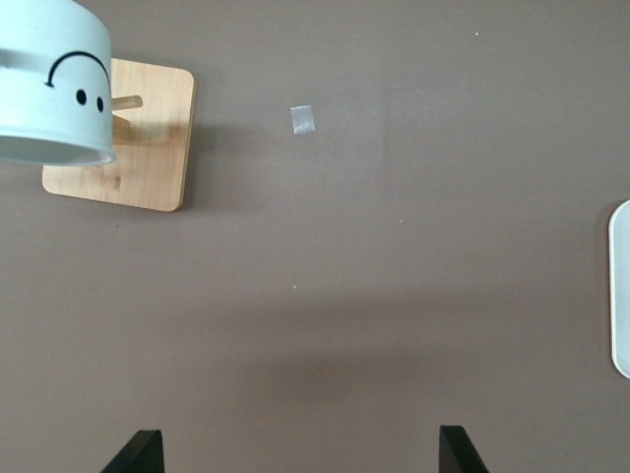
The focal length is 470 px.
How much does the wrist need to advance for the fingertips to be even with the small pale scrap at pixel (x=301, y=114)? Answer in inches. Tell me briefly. Looks like 15.2 inches.
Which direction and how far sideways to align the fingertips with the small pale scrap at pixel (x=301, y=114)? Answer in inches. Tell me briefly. 1.1 inches left, approximately.
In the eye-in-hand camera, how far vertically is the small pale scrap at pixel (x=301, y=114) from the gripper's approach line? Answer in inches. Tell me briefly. Approximately 7.7 inches up.
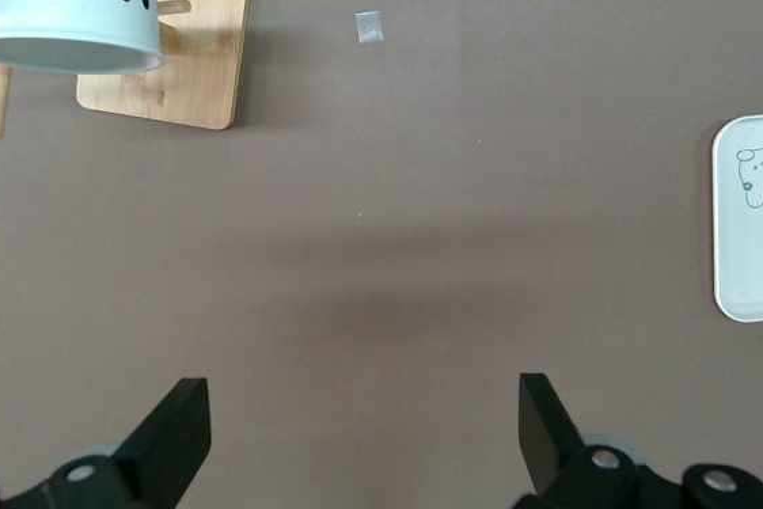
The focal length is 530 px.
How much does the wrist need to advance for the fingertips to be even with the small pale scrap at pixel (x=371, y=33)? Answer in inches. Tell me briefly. Looks like 15.2 inches.
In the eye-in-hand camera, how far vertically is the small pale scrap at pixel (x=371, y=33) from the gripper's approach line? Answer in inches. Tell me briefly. Approximately 7.4 inches up.
